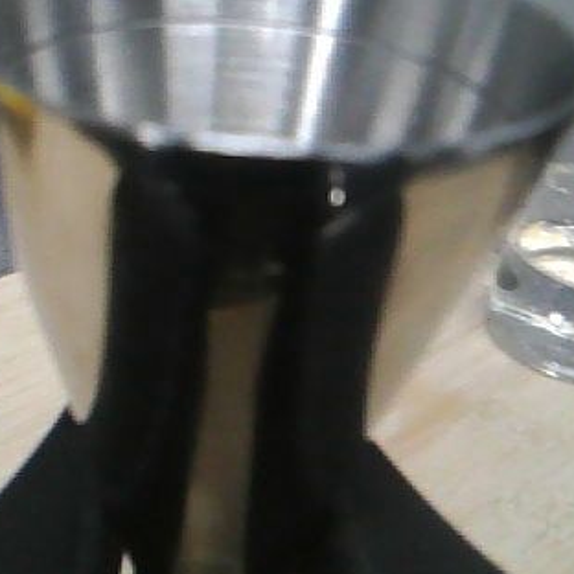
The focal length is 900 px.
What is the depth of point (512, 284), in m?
0.242
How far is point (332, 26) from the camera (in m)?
0.101
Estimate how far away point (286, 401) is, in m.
0.061
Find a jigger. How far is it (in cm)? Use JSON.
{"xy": [234, 162], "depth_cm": 4.8}
